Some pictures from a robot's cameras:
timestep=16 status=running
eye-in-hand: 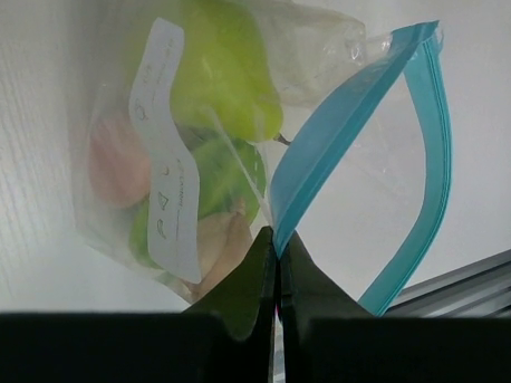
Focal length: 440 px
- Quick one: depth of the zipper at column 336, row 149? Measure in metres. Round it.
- 0.11 meters
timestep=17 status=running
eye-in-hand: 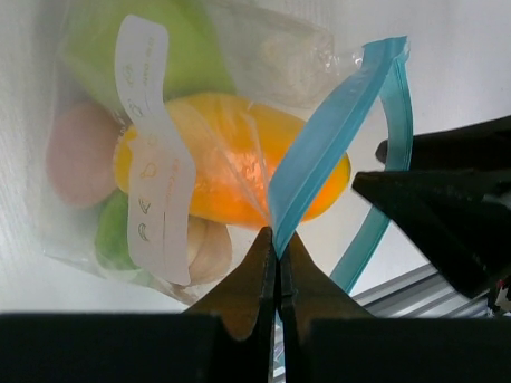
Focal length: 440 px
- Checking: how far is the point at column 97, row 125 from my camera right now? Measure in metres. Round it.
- 0.26 meters
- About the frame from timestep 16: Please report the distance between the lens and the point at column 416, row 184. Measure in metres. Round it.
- 0.37 meters
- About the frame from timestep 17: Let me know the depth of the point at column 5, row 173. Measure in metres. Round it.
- 0.25 meters
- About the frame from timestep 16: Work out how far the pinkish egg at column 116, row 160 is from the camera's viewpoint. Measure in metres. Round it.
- 0.26 meters
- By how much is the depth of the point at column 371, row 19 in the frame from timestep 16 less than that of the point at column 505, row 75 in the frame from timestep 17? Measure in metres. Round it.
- 0.10 meters
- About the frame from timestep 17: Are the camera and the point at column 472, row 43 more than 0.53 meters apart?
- no
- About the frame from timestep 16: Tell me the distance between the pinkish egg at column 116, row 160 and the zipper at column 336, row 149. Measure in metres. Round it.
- 0.18 meters
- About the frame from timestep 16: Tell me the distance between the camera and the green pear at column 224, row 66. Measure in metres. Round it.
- 0.25 meters
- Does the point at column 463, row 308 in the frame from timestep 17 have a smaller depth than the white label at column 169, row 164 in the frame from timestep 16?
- no
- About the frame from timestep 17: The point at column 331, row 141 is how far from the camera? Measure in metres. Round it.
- 0.12 meters
